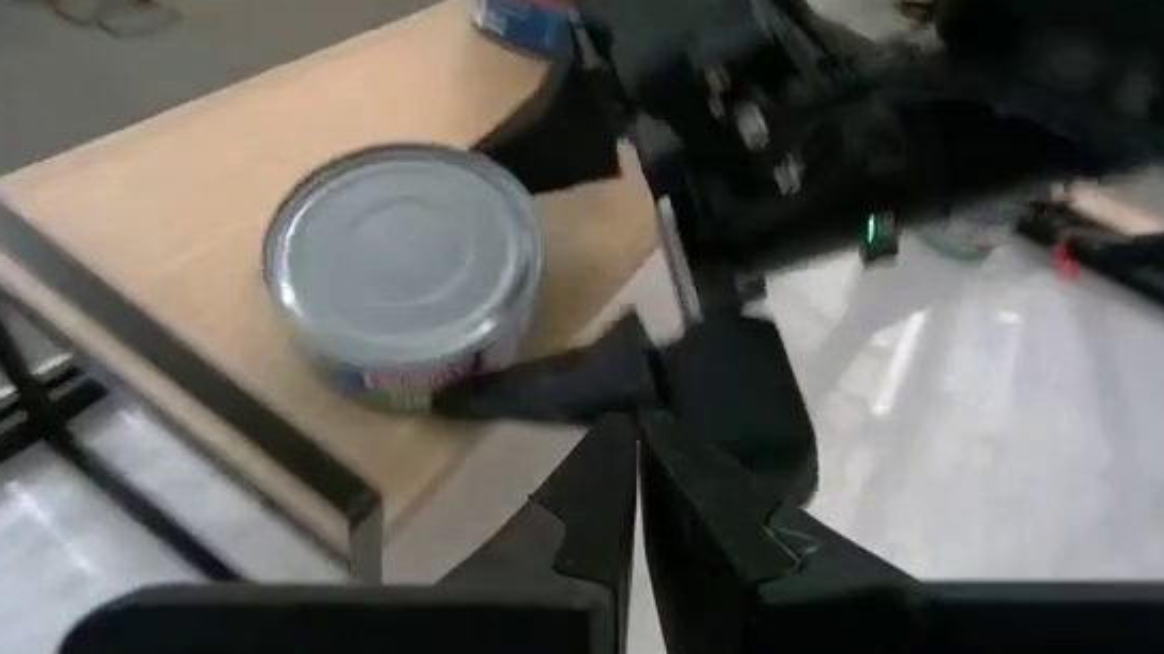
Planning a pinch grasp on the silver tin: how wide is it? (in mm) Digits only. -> 83
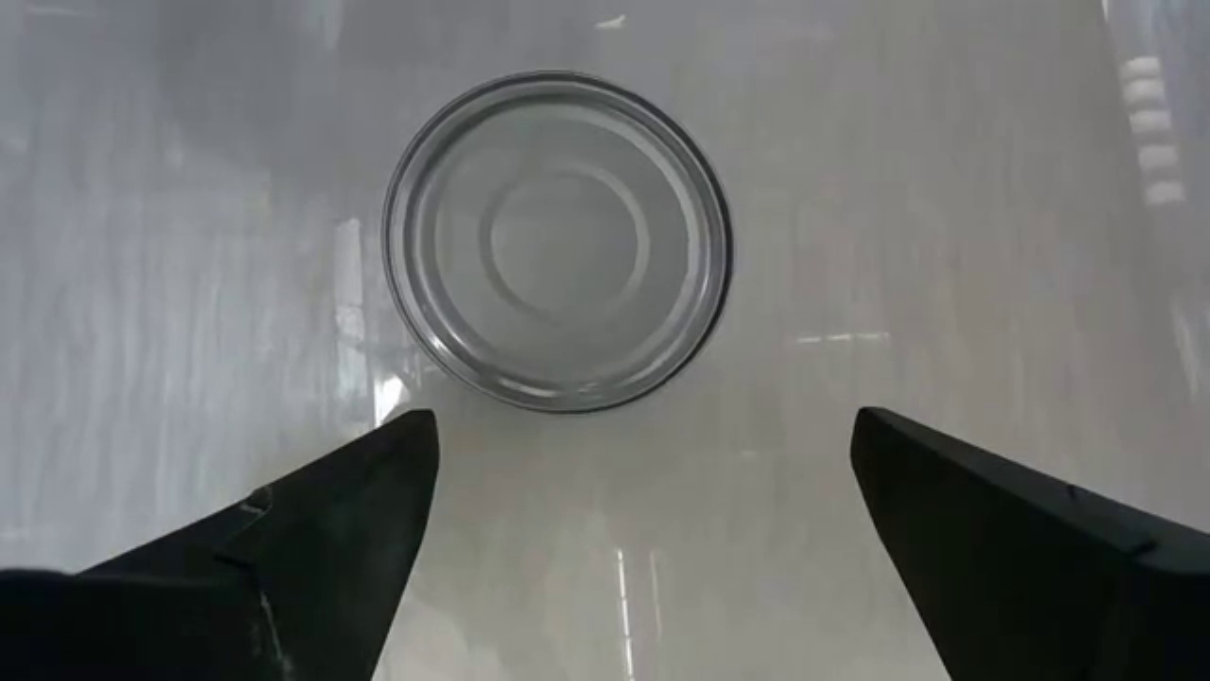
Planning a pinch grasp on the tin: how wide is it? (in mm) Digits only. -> 107
